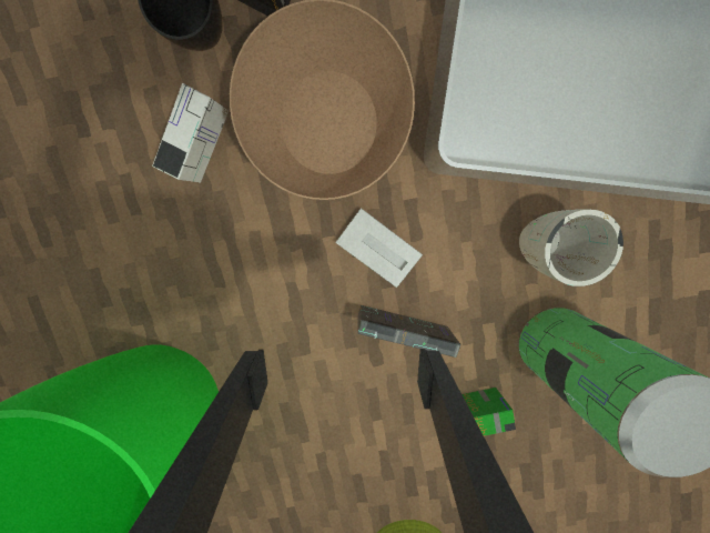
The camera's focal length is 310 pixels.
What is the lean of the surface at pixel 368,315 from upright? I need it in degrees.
0
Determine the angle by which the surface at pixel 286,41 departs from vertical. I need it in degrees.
22
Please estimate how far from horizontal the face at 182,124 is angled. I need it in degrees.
0
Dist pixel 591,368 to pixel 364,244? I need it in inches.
7.2
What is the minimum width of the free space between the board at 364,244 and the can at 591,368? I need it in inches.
4.6
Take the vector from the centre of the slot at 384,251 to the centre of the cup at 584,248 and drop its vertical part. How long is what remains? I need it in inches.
5.4
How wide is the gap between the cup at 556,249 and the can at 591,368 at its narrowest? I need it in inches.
1.4
